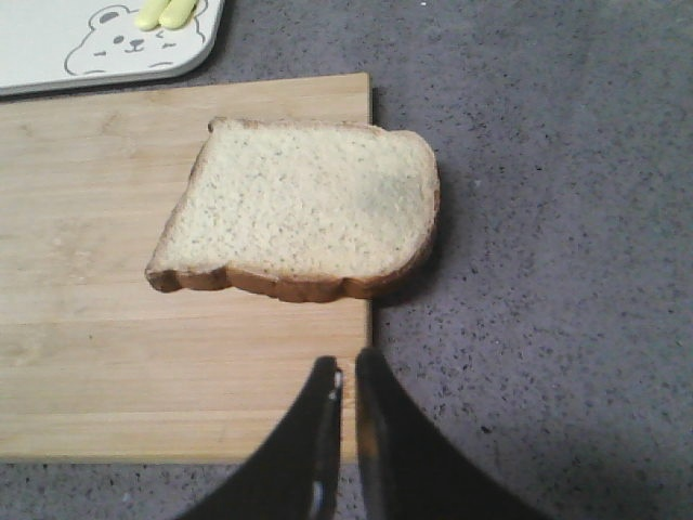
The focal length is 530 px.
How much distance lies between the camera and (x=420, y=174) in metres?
0.275

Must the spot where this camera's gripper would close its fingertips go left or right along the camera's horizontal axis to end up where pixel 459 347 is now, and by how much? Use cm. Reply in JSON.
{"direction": "right", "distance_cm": 5.2}

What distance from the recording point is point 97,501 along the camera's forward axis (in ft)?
0.778

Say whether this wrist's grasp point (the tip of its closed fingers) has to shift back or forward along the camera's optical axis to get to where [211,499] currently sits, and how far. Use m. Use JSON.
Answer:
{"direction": "back", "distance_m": 0.051}

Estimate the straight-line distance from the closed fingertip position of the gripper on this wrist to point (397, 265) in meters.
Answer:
0.133

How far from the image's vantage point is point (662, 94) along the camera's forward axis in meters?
0.327

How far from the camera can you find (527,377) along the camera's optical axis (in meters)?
0.242

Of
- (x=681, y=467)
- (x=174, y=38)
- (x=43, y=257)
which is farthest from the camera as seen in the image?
(x=174, y=38)

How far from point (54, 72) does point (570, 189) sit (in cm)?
39.0

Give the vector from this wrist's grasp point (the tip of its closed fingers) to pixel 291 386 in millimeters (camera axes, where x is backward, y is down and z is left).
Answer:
(-121, 30, 26)

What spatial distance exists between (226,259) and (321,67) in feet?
0.626

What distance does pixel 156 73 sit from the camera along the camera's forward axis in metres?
0.395

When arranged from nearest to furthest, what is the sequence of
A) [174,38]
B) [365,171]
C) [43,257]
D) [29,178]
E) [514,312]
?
[514,312] → [365,171] → [43,257] → [29,178] → [174,38]

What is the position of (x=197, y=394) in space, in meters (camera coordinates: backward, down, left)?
(-0.242, 0.066, 0.066)

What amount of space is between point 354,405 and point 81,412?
191 millimetres

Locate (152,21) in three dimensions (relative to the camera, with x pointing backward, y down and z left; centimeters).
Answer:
(-43.9, -18.5, 15.6)

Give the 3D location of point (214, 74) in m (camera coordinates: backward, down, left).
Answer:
(-0.402, -0.130, 0.096)

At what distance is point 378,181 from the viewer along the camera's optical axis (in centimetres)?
27.6

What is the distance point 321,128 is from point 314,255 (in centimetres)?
8.6

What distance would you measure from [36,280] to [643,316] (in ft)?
1.017

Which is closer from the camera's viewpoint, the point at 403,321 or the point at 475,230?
the point at 403,321

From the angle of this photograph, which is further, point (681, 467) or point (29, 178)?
point (29, 178)

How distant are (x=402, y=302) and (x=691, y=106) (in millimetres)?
213

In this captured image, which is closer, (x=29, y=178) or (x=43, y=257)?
(x=43, y=257)

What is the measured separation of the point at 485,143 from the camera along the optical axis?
32.5cm

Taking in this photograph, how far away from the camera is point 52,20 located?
0.469 metres

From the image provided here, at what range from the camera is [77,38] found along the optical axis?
1.468 ft
